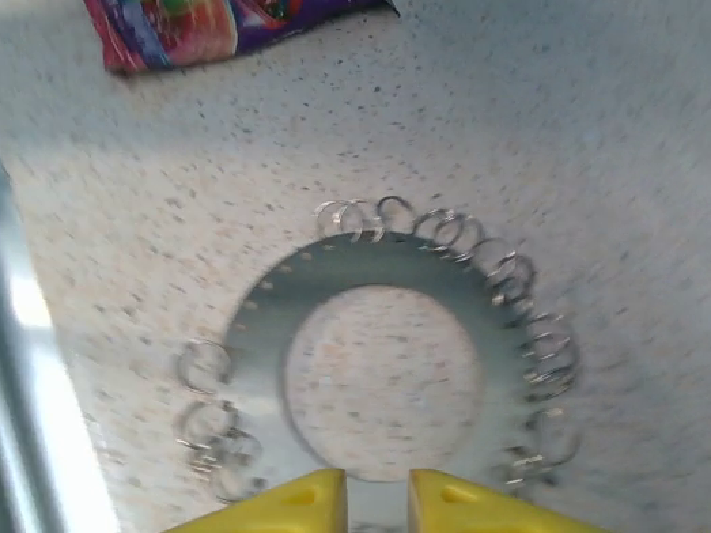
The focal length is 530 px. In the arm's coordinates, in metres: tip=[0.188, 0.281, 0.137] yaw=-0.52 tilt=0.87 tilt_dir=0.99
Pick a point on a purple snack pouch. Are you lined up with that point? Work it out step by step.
Purple snack pouch: at (219, 8)
Going straight down, the gripper lands at: (353, 515)
Offset right in the image ≈ -0.075 m
Offset up in the image ≈ 0.249 m
Image right, in the arm's axes = (cos(yaw), sin(yaw)) = (cos(-0.52), sin(-0.52)) = (0.868, -0.497)
Image up, in the arm's axes = (-sin(yaw), cos(yaw)) = (0.497, 0.868)
Move = offset right · image right + offset up · image up = -0.075 · (0.868, -0.497) + 0.249 · (0.497, 0.868) = (0.059, 0.253) m
Goal = tip + move = (0.188, 0.281) + (0.059, 0.253) = (0.247, 0.534) m
Length of the move = √(0.059² + 0.253²) = 0.260 m
Lined up (within 0.02 m)? 0.260 ≥ 0.02, so no
